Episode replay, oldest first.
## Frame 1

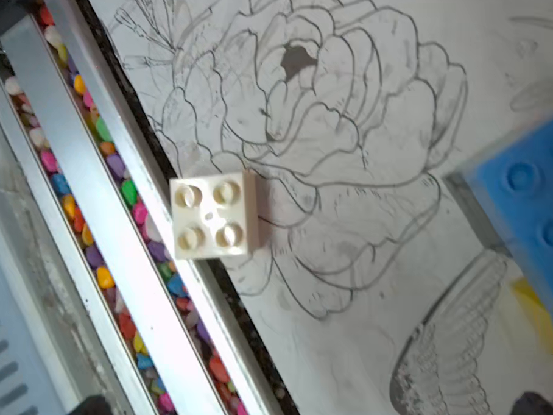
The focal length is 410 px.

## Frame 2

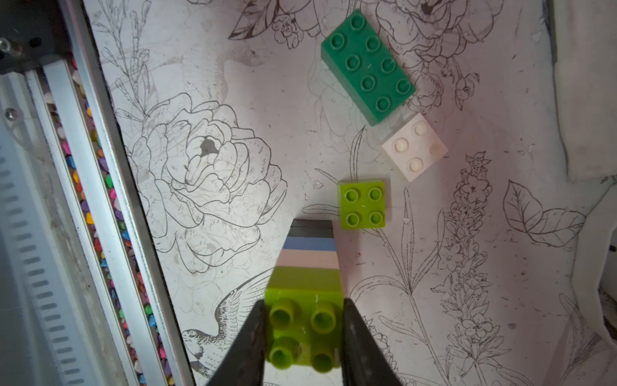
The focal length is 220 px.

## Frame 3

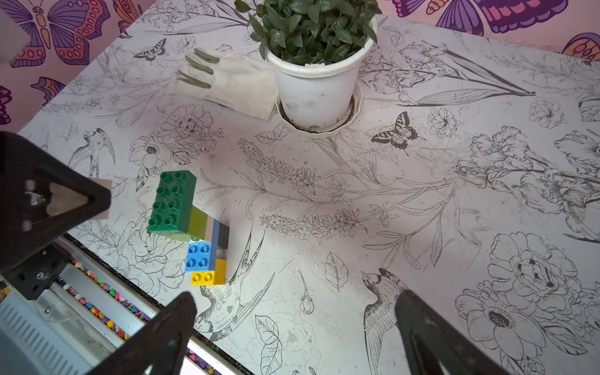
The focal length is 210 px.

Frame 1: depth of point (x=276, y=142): 18.2 cm.
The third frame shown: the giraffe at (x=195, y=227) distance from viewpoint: 24.4 cm.
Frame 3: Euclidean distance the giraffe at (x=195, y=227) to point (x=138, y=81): 44.7 cm.
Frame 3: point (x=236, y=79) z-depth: 45.9 cm.
